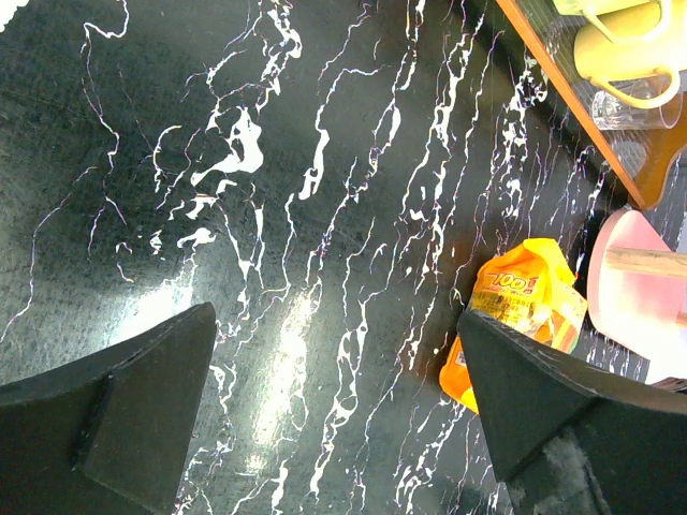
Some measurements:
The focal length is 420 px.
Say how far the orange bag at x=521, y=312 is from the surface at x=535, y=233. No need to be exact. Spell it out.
one hundred forty-four millimetres
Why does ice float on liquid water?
Ice floats because water expands as it freezes, which makes ice less dense than liquid water.
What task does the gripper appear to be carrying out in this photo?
The gripper appears to be reaching toward an orange packet, possibly to pick it up.
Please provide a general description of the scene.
The photo shows a glossy black surface with white, marble-like veins, seen from above with two dark gripper fingers at the lower edge. A crumpled orange packet lies toward the right, near a pink item with rounded edges and a wooden piece over it. In the upper right corner, a wood-edged rack or tray holds yellow mugs and a clear glass.
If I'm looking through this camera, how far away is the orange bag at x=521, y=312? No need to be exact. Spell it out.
three hundred seventy-three millimetres
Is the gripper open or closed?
It is open.
